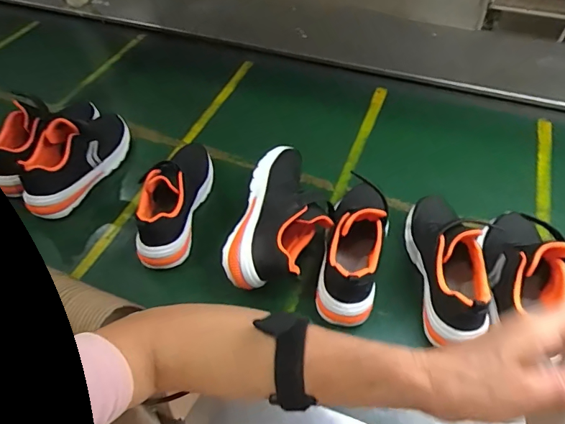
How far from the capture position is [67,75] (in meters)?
1.195

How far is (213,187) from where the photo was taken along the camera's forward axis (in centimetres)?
80.8

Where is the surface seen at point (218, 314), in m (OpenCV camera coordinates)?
(-0.048, 0.077, 0.321)

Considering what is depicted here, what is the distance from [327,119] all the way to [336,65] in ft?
0.436

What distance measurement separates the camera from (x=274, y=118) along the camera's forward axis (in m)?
1.027

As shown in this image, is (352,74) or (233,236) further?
(352,74)

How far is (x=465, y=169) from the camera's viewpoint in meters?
0.937

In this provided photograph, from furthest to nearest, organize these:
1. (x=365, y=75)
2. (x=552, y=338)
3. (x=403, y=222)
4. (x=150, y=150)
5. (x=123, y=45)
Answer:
(x=123, y=45)
(x=365, y=75)
(x=150, y=150)
(x=403, y=222)
(x=552, y=338)

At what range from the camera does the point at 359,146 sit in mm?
881

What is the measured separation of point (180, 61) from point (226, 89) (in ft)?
0.683

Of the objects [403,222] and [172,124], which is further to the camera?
[172,124]

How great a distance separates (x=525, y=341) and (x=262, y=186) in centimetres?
47.6

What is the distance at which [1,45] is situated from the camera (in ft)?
3.845

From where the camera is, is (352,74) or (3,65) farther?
(3,65)

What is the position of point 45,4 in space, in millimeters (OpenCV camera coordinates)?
(-673, -589, 1217)

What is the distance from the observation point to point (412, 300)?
65.0 centimetres

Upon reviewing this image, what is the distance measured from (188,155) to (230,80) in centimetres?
29.7

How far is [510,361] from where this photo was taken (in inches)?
10.65

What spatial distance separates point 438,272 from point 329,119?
0.546 metres

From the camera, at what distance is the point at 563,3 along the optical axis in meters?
2.069

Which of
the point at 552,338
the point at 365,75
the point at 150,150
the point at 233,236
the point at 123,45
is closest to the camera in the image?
the point at 552,338

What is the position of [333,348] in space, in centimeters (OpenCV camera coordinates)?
(3.6, 9.7, 30.5)

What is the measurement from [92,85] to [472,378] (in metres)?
1.069
